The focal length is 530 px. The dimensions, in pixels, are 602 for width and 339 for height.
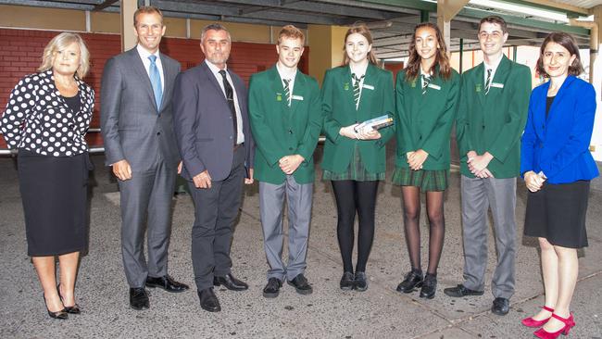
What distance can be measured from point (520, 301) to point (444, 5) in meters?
6.42

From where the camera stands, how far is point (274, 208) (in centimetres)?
349

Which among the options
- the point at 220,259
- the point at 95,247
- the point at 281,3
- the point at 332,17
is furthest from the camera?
the point at 332,17

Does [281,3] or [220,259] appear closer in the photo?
[220,259]

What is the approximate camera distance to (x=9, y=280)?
3.87 meters

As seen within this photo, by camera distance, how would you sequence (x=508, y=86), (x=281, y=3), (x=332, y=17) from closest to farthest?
(x=508, y=86)
(x=281, y=3)
(x=332, y=17)

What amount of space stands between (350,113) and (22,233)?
3676mm

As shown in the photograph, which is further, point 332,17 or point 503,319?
point 332,17

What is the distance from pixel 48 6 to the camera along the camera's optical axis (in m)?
11.4

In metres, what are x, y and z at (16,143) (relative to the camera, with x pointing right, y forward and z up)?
(-1.61, 2.99, 0.15)

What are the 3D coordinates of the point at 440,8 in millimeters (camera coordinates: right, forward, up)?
(2328, 8828, 2684)

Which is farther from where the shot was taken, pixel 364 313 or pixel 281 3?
pixel 281 3

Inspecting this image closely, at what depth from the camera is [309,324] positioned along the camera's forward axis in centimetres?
312

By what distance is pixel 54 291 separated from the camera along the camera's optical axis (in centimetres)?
318

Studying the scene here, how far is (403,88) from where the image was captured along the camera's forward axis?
3.36 metres

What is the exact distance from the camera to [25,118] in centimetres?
296

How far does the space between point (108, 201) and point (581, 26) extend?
13988 millimetres

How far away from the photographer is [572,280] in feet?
9.56

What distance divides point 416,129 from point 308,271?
1.45m

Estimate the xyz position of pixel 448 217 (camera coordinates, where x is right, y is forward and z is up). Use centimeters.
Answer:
(164, 586, -53)

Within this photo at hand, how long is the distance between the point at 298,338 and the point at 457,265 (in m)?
1.81

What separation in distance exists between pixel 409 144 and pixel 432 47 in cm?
61

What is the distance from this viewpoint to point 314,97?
342 centimetres
